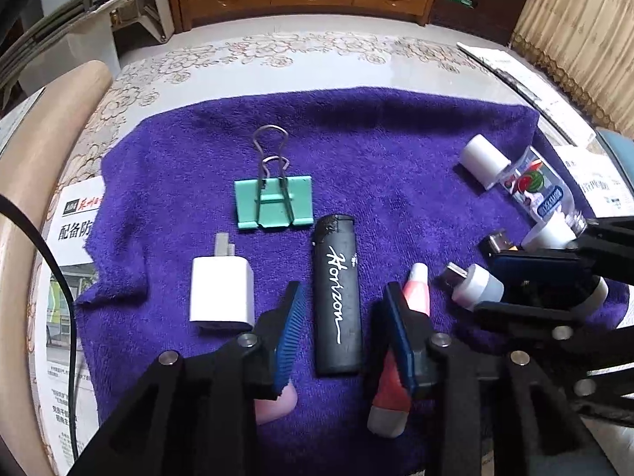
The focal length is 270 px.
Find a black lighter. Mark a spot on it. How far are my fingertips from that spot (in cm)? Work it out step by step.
Where the fingertips would meet: pixel (343, 291), depth ≈ 13.1 cm
Black lighter: pixel (337, 288), depth ≈ 12.1 cm
Ahead = object depth − fingertip depth = 12.1 − 13.1 = -1.0 cm
Right of the fingertips ≈ -0.3 cm
Down from the fingertips ≈ -0.4 cm
Distance = √(ahead² + right² + down²) = √((-1.0)² + (-0.3)² + (-0.4)²) = 1.1 cm
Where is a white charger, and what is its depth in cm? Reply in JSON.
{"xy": [222, 279], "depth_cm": 10.1}
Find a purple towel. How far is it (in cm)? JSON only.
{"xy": [378, 152], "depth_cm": 18.4}
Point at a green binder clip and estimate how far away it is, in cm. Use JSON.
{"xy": [268, 202], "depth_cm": 13.8}
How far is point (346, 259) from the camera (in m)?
0.129
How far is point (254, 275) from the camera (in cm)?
12.9
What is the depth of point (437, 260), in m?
0.147
